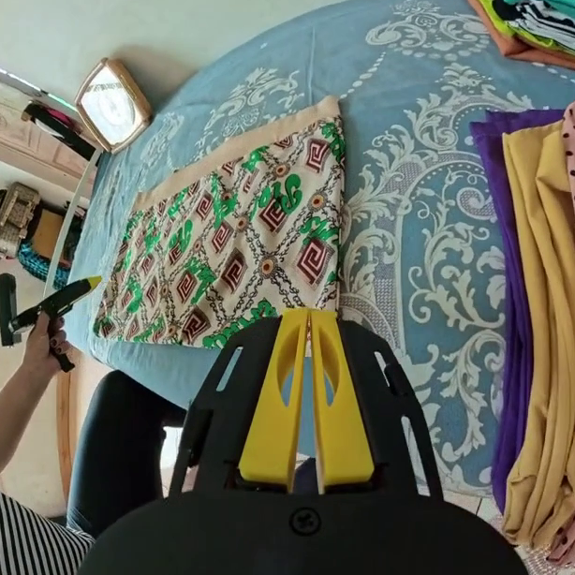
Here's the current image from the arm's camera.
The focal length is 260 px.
Taking point 523,260 as the reference, how far behind it is point 383,256 in depth?
12.1cm

For this image, determine the depth of point 459,418.
21.3cm

Tell me if point 110,498 is beyond 20cm from the camera. Return a boolean.
True

Is point 251,173 nearer the camera than point 468,173, or is it the reverse?
Point 468,173

